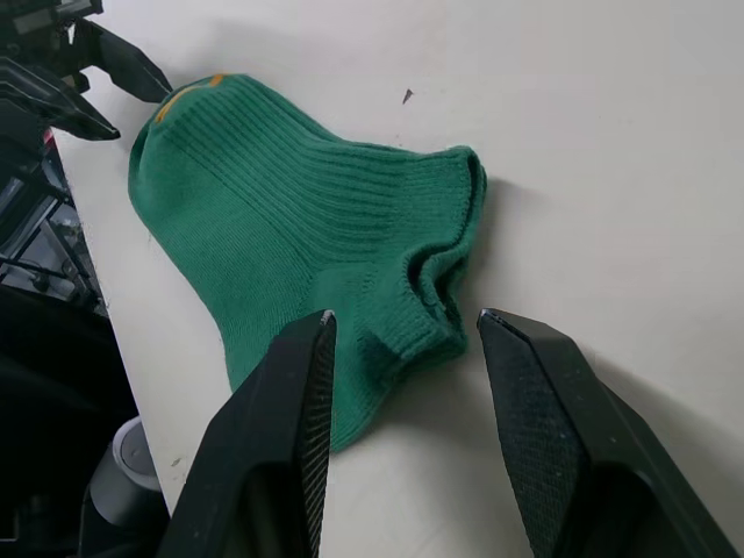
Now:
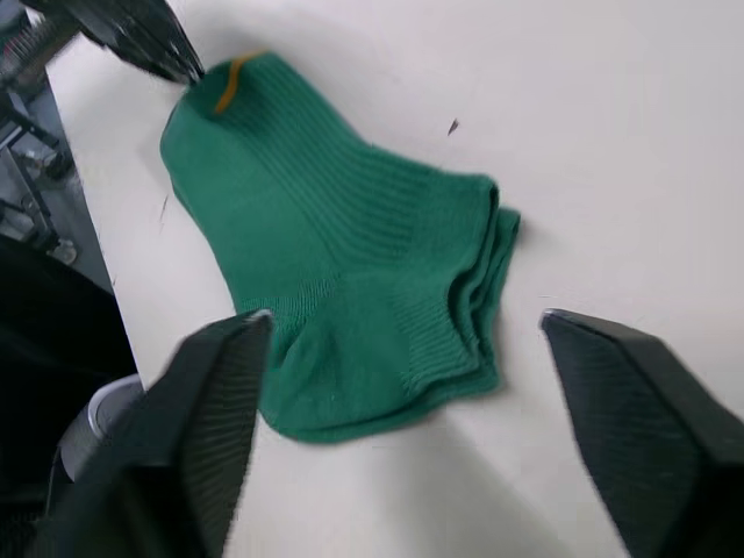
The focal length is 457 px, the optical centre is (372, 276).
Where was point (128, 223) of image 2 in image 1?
[120, 251]
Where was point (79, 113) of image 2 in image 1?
[78, 160]
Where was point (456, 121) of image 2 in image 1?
[409, 90]
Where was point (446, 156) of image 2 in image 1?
[402, 125]
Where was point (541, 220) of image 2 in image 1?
[498, 166]
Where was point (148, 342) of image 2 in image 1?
[139, 358]
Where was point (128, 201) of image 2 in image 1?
[120, 230]
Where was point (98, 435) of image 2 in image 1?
[124, 469]
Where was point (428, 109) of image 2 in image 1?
[383, 86]
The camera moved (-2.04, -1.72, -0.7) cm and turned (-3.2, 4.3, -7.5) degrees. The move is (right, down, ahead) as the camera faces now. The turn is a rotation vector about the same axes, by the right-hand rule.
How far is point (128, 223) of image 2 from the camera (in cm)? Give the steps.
Same point in image 1: (120, 251)
Lens distortion: small
Without the rotation = (120, 251) rotated by (3.2, -4.3, 7.5) degrees = (79, 187)
Parallax in x = 79 − 128 = -49 px
Pixels from centre = 79 − 372 = -293 px
Depth = (focal length × move right − pixels from centre × move ahead) ÷ parallax = (457 × (-2.04) − (-293) × (-0.7)) ÷ (-49) = (-932.28 − 205.1) ÷ (-49) = -1137.38 ÷ (-49) = 23.2 cm
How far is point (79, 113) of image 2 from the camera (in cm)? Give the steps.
Same point in image 1: (78, 160)
Lens distortion: small
Without the rotation = (78, 160) rotated by (3.2, -4.3, 7.5) degrees = (42, 83)
Parallax in x = 42 − 79 = -37 px
Pixels from centre = 42 − 372 = -330 px
Depth = (focal length × move right − pixels from centre × move ahead) ÷ parallax = (457 × (-2.04) − (-330) × (-0.7)) ÷ (-37) = (-932.28 − 231) ÷ (-37) = -1163.28 ÷ (-37) = 31.4 cm
